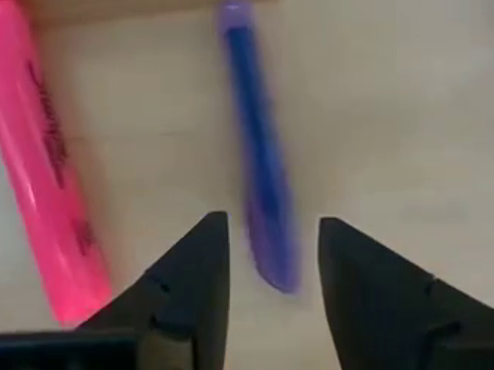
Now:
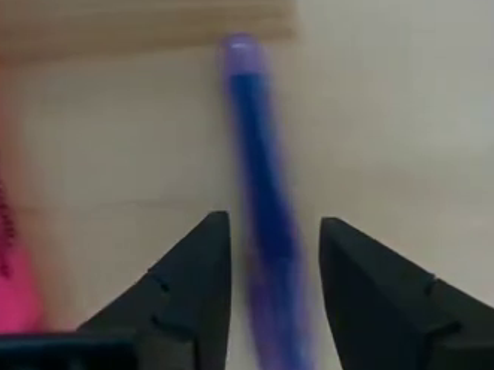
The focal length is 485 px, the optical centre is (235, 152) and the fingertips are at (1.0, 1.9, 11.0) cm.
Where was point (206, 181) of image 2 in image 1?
[212, 115]
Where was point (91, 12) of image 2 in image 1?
out of view
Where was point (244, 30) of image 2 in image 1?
out of view
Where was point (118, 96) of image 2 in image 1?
[143, 49]
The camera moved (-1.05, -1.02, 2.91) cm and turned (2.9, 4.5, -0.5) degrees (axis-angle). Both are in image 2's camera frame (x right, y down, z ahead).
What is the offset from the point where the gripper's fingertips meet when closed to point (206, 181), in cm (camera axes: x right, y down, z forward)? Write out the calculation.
In image 1: (212, 115)
Lens distortion: small
Corrected for the turn = (212, 115) rotated by (-2.9, -4.5, 0.5) degrees = (174, 139)
Disparity in y = 139 − 181 = -42 px
Pixels from centre = 139 − 152 = -13 px
Depth = (focal length × move down − pixels from centre × move ahead) / disparity = (485 × (-1.02) − (-13) × 2.91) / (-42) = (-494.7 − (-37.83)) / (-42) = -456.87 / (-42) = 10.9 cm
Right of the camera = (x − centre x) × depth / focal length = (206 − 235) × 10.9 / 485 = -0.7 cm
Down from the camera = (y − centre y) × depth / focal length = (181 − 152) × 10.9 / 485 = 0.7 cm
Offset = (right, down, depth) − fingertips = (-0.7, 0.7, 10.9) − (1.0, 1.9, 11.0) = (-1.7, -1.2, -0.1) cm
Would the fingertips close on that exact spot? maybe
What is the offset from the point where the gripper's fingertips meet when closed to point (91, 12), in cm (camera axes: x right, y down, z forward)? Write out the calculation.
In image 1: out of view, so can't triangulate
Depth by eye ≈ 10.3 cm
Right of the camera = (x − centre x) × depth / focal length = (91 − 235) × 10.3 / 485 = -3.1 cm
Down from the camera = (y − centre y) × depth / focal length = (12 − 152) × 10.3 / 485 = -3.0 cm
Offset = (right, down, depth) − fingertips = (-3.1, -3.0, 10.3) − (1.0, 1.9, 11.0) = (-4.1, -4.9, -0.7) cm
Would the fingertips close on that exact spot? no
